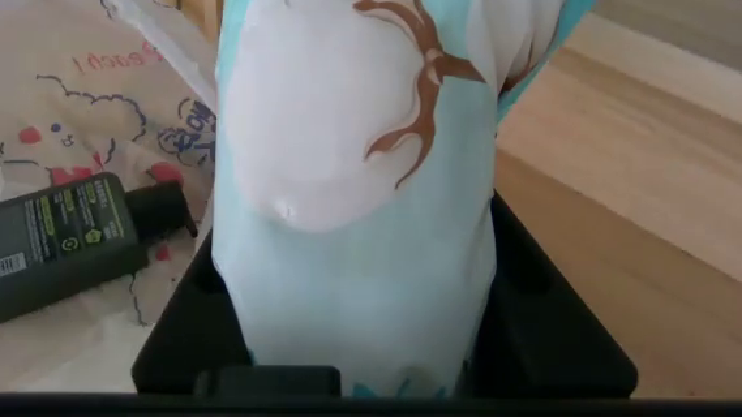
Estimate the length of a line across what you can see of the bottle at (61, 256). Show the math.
Actual size ~ 6.7 cm
Edge pixels: (40, 189), (74, 295)
Size in the image = sqrt((74 - 40)**2 + (295 - 189)**2) = 111 px
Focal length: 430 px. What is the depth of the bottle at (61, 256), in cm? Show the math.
Depth = focal length * actual size / size in the image = 430 * 6.7 / 111 = 26.0 cm
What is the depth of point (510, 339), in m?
0.07
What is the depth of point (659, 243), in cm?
35.1
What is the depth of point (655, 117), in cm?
29.3
